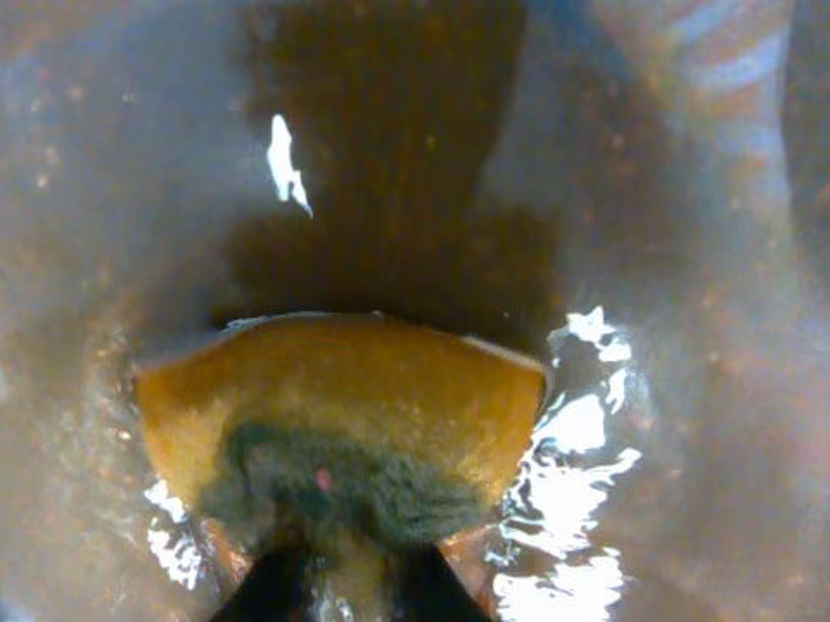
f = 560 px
Planning a pinch grasp on the sponge: how wide is it? Reply in plain English. Just about 1.2 inches.
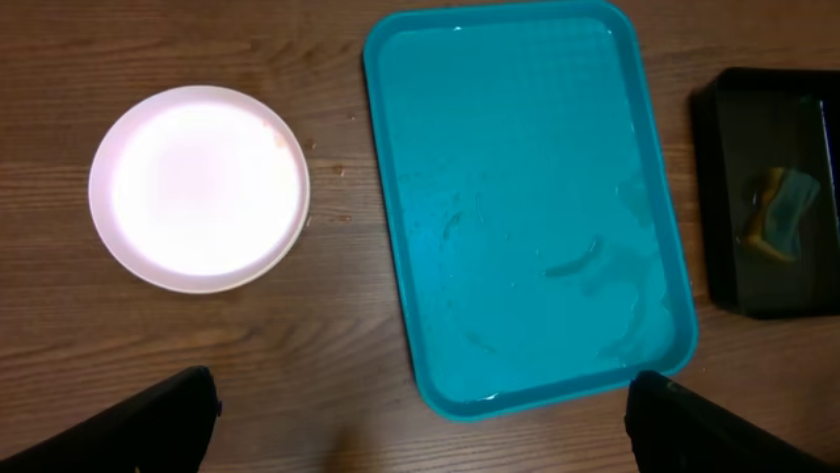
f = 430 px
Planning a pinch grasp on the plates: how wide is it? Reply in plain English. Just about 7.3 inches.
